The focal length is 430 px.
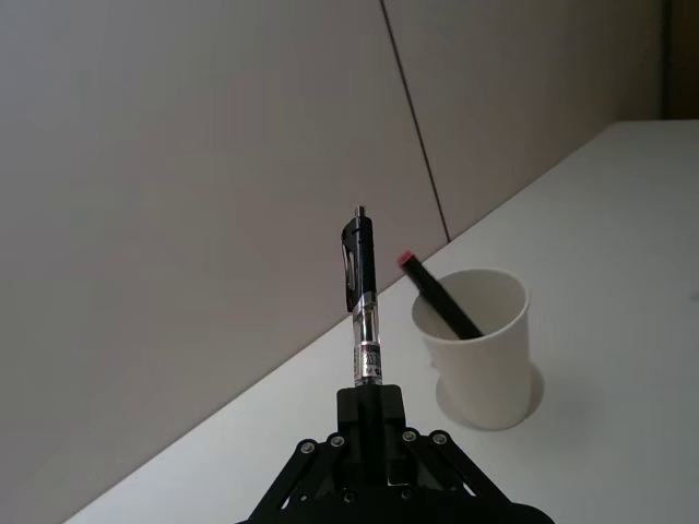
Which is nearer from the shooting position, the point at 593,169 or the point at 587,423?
the point at 587,423

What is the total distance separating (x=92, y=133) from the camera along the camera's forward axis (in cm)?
35.9

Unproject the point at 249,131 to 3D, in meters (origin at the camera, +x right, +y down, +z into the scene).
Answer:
(-0.102, -0.125, 0.431)

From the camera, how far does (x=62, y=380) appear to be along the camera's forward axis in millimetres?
390

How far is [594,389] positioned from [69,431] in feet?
1.559

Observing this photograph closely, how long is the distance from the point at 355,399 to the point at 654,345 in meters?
0.334

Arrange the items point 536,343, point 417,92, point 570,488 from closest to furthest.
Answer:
1. point 570,488
2. point 536,343
3. point 417,92

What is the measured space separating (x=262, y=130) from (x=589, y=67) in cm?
57.6

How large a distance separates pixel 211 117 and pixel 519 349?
0.337 meters

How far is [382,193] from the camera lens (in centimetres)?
53.8

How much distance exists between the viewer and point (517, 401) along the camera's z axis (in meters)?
0.335

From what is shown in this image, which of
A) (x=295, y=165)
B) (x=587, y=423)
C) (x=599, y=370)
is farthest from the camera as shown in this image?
(x=295, y=165)

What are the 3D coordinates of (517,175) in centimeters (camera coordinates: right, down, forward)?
(25.9, -12.6, 67.0)

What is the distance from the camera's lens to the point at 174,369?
446 mm

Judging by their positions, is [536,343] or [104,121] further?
[536,343]

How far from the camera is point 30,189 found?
34.4 centimetres

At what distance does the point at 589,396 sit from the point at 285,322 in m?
0.317

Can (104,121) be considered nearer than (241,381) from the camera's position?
Yes

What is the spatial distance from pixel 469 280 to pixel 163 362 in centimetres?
31.4

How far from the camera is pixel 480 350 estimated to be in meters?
0.289

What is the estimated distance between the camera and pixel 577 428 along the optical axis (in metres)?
0.333

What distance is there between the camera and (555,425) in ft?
1.120

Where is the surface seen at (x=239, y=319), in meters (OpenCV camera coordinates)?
(-0.123, 0.070, 0.474)
